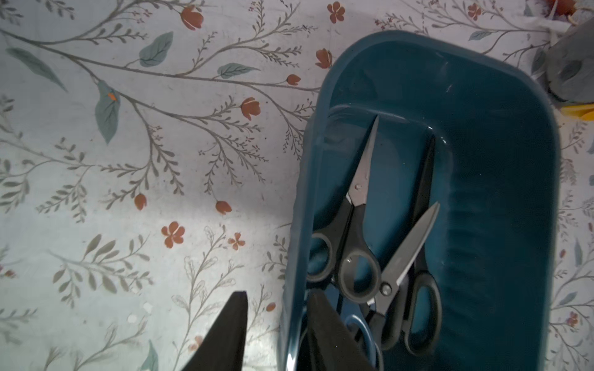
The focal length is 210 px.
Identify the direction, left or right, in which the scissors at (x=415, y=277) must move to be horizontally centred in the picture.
left
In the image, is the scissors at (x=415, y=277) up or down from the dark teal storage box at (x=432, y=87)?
down
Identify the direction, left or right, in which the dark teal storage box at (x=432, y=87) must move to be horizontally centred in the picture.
left
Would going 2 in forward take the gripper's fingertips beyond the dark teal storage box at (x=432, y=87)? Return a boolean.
false
